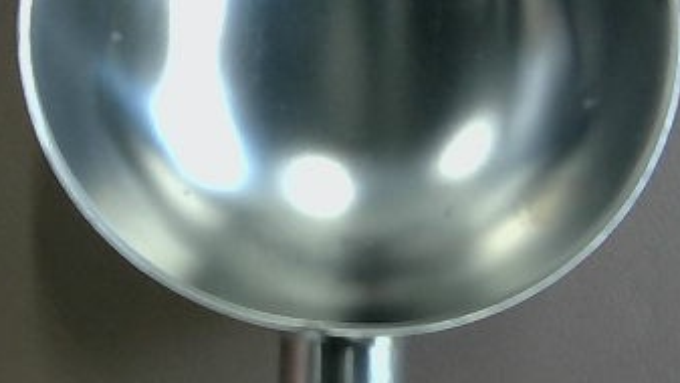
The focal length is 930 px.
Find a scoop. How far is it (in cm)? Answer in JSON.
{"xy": [354, 17], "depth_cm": 15.3}
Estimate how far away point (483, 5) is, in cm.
15.1
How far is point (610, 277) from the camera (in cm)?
17.7
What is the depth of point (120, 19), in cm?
14.6
